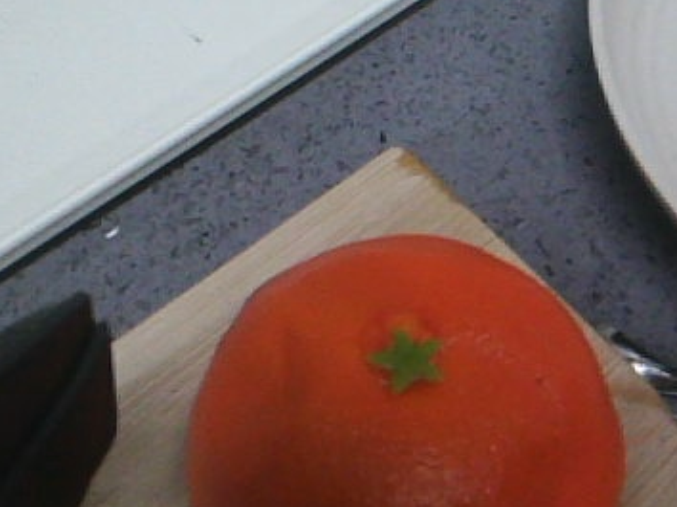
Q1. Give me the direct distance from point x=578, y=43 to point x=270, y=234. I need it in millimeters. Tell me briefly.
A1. roughly 104 millimetres

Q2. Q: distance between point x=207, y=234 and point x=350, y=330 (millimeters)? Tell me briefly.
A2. That's roughly 96 millimetres.

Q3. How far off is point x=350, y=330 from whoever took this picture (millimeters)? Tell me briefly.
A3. The camera is 141 millimetres from point x=350, y=330.

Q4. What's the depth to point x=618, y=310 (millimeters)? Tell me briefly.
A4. That's 211 millimetres.

